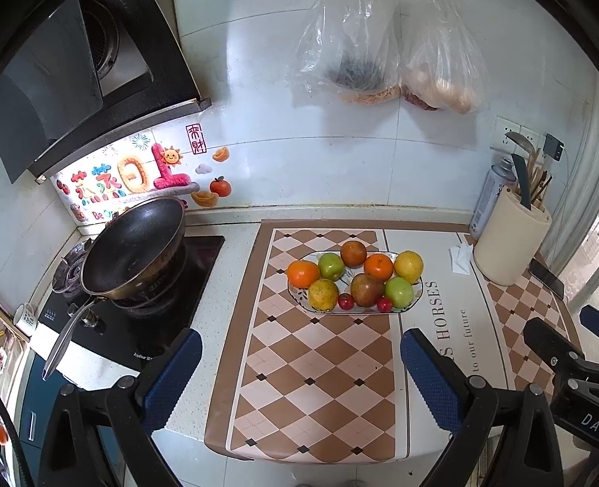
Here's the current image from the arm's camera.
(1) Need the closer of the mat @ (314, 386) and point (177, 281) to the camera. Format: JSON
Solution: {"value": "mat @ (314, 386)"}
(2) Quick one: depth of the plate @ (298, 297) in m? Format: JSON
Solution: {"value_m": 0.461}
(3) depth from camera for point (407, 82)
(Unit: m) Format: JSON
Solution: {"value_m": 0.352}
